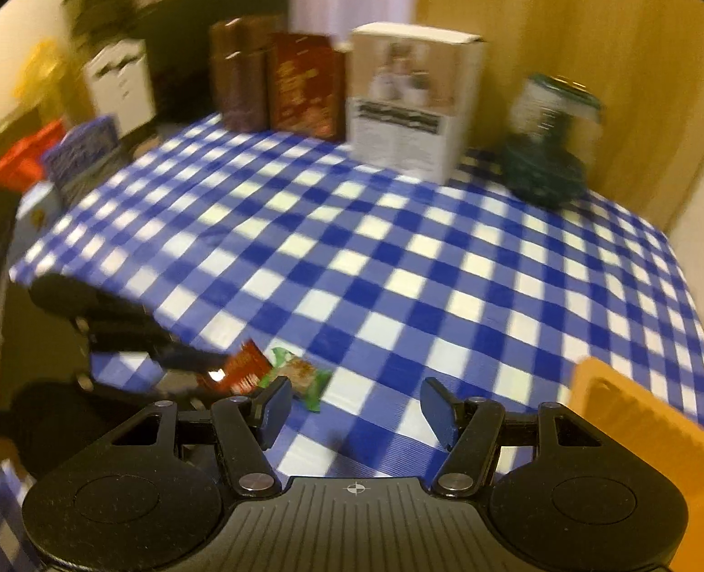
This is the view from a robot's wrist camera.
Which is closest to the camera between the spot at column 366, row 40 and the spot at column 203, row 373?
The spot at column 203, row 373 is in front.
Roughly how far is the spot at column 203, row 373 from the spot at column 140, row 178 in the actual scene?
~36.0 cm
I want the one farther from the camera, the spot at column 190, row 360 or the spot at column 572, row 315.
I'd go with the spot at column 572, row 315.
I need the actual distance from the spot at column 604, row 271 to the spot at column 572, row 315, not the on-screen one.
Somewhere around 10.7 cm.
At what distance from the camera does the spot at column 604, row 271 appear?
Somewhere near 31.4 cm.
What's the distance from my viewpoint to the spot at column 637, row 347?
24.4 cm, roughly.
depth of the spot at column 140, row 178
Roughly 40.3 cm from the viewpoint.
